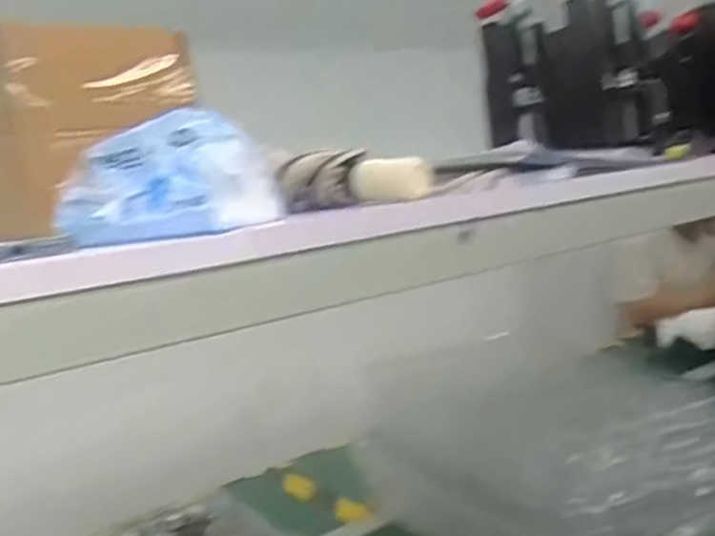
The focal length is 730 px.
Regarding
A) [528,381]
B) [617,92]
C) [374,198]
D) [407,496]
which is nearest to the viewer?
[374,198]

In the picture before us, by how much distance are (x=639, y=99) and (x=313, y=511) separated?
0.779 meters

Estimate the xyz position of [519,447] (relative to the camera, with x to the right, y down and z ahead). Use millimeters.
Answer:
(264, 293, 1196)

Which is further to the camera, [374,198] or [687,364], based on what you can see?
[687,364]

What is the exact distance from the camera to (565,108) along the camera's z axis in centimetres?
94.1

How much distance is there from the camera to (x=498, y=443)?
4.039ft

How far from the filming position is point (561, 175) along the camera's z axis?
63.3 centimetres

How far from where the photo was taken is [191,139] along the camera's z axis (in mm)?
482

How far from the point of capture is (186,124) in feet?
1.597

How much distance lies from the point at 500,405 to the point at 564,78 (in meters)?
0.545

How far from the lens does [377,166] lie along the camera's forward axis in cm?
56.5

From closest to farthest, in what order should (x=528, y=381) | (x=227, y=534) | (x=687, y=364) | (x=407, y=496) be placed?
(x=227, y=534) < (x=407, y=496) < (x=528, y=381) < (x=687, y=364)

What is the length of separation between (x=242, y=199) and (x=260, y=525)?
1.054 feet

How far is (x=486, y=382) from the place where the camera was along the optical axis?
121.6 cm

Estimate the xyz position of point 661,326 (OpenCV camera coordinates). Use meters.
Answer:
(0.711, 0.137, 1.717)

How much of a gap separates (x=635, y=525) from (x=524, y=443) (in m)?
0.394

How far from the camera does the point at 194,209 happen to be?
1.536 feet

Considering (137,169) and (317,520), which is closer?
(137,169)

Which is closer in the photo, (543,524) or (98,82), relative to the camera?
(98,82)

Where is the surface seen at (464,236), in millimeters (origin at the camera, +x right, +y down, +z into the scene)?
(81, -24, 555)

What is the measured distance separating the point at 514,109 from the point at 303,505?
69.8cm

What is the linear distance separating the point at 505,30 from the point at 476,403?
0.611 m

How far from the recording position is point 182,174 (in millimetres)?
474
